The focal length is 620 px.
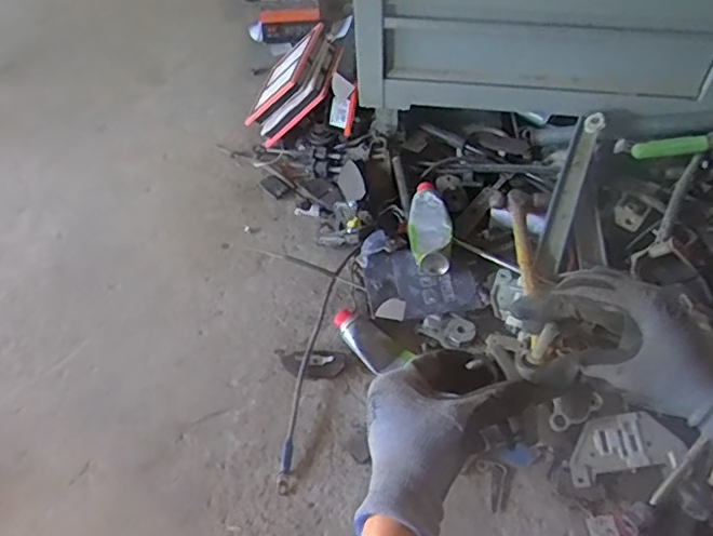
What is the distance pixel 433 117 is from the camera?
126.4 centimetres

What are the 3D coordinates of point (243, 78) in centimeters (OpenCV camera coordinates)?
(-27.5, -46.2, 151.7)

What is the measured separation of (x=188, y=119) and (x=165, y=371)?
0.68 meters

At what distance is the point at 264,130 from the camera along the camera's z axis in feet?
4.39

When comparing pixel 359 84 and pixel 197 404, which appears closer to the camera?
pixel 197 404

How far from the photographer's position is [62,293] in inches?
46.56

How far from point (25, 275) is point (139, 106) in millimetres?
510

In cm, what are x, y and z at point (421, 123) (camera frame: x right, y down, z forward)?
(13.3, -29.4, 126.9)

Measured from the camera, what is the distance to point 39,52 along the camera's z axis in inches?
63.15

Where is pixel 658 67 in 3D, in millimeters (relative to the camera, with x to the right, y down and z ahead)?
(529, -351, 1091)

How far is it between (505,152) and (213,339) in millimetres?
666

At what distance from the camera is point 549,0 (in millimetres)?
1039

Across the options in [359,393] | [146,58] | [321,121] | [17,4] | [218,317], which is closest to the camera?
[359,393]

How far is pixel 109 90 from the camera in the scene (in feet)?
4.96

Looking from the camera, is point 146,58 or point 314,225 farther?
point 146,58

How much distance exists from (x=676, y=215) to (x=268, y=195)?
0.76 meters

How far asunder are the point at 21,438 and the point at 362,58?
885 millimetres

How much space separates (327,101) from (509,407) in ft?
3.09

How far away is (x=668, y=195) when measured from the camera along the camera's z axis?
42.45 inches

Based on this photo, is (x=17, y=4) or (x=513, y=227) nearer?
(x=513, y=227)

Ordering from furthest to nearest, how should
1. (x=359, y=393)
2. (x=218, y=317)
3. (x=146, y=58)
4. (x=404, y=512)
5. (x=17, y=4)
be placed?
(x=17, y=4), (x=146, y=58), (x=218, y=317), (x=359, y=393), (x=404, y=512)

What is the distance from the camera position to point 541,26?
42.39 inches

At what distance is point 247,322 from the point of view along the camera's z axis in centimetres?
112.4
